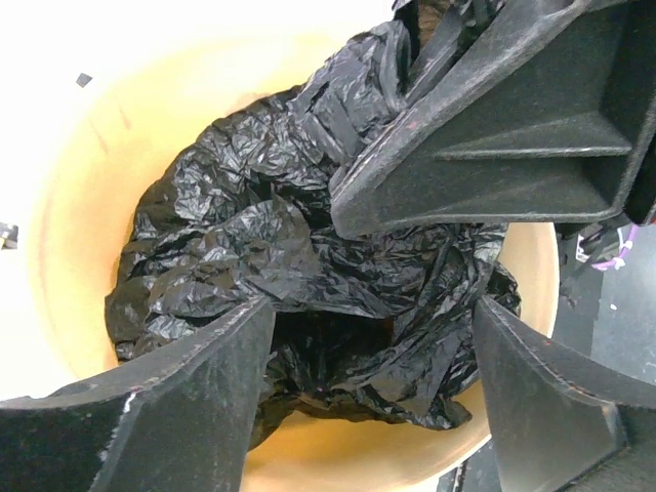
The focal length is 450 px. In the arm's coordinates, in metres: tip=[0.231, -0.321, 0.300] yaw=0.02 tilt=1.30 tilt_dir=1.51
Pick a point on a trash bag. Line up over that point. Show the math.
Trash bag: pixel (405, 332)
Where the gripper would land: (344, 338)
Offset right in the image ≈ 0.021 m
Offset up in the image ≈ 0.000 m
Image right, in the arm's axes = (cos(yaw), sin(yaw)) = (cos(0.02), sin(0.02)) = (1.000, 0.020)
Image up, in the arm's axes = (-sin(yaw), cos(yaw)) = (-0.020, 1.000)
Move = offset right * image right + offset up * image up = 0.021 * (1.000, 0.020) + 0.000 * (-0.020, 1.000) = (0.021, 0.000) m
Goal = tip + move = (0.231, -0.321) + (0.021, 0.000) = (0.252, -0.321) m
Length of the move = sqrt(0.021^2 + 0.000^2) = 0.021 m
Already lined up (within 0.02 m)? 0.021 >= 0.02, so no
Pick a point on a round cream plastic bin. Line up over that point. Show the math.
Round cream plastic bin: pixel (151, 110)
Where the gripper would land: (344, 338)
Offset right in the image ≈ -0.103 m
Offset up in the image ≈ 0.114 m
Image right, in the arm's axes = (cos(yaw), sin(yaw)) = (cos(0.02), sin(0.02)) = (1.000, 0.020)
Image up, in the arm's axes = (-sin(yaw), cos(yaw)) = (-0.020, 1.000)
Move = offset right * image right + offset up * image up = -0.103 * (1.000, 0.020) + 0.114 * (-0.020, 1.000) = (-0.105, 0.112) m
Goal = tip + move = (0.231, -0.321) + (-0.105, 0.112) = (0.126, -0.209) m
Length of the move = sqrt((-0.105)^2 + 0.112^2) = 0.154 m
Already lined up (within 0.02 m)? 0.154 >= 0.02, so no
